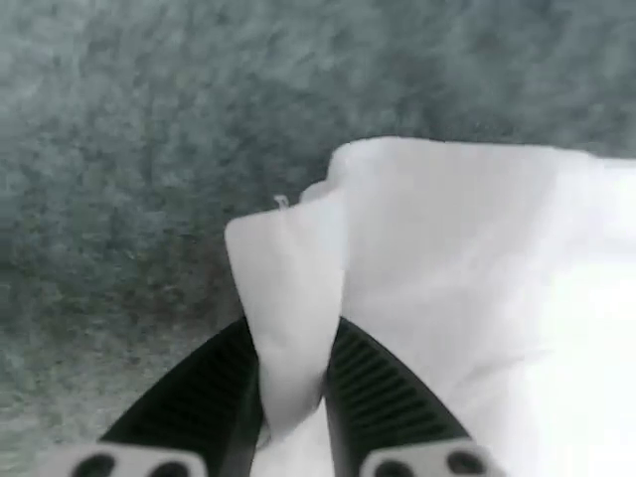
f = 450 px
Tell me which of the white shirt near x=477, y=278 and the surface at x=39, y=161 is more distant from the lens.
white shirt near x=477, y=278
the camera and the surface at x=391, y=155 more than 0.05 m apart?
Yep
